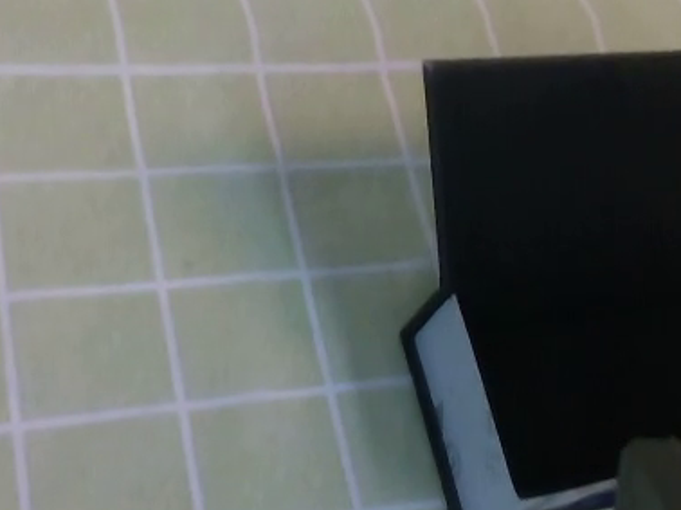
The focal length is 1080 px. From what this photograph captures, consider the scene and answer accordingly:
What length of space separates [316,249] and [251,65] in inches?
2.95

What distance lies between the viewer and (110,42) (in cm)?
37.6

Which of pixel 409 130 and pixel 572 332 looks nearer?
pixel 572 332

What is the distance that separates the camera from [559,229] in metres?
0.326

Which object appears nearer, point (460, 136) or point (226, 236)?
point (460, 136)

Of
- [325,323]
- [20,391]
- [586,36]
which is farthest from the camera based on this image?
[586,36]

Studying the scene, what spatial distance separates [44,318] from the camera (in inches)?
12.70

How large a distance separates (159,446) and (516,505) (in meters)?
0.103

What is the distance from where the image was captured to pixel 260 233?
35.8 centimetres

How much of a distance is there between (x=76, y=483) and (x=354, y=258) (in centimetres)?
11.8

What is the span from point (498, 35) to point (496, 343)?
15.8 cm

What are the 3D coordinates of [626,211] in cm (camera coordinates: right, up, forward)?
(8.6, 1.3, 33.4)

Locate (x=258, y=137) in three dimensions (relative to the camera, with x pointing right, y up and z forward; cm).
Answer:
(-2.8, 4.0, 37.5)

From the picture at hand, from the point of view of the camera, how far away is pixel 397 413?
34.1cm

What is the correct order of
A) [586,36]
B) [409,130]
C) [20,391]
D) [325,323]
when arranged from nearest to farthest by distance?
1. [20,391]
2. [325,323]
3. [409,130]
4. [586,36]

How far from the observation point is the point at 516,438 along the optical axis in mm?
304

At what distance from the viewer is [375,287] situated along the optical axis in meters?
0.361

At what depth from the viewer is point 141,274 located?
338 mm

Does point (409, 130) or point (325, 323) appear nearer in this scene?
point (325, 323)

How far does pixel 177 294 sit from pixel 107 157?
2.10 inches

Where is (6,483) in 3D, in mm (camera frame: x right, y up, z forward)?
(-93, -64, 297)

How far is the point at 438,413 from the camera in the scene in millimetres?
333

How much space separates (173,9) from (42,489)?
0.179 metres
